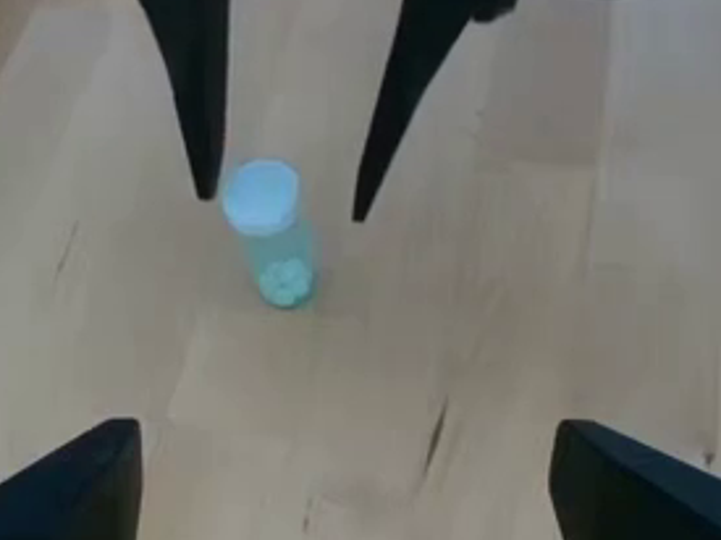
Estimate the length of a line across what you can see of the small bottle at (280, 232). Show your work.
True size ≈ 2.4 cm
Endpoints: (242, 241), (308, 226)
Apparent size = √((308 - 242)² + (241 - 226)²) = 68 px
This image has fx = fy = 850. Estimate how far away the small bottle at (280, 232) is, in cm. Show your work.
Depth = focal length · true size / apparent size = 850 · 2.4 / 68 = 30.0 cm
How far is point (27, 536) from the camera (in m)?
0.07
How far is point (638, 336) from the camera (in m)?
0.30
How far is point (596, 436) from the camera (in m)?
0.10
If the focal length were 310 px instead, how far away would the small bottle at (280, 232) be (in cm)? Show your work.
Depth = focal length · true size / apparent size = 310 · 2.4 / 68 = 10.9 cm
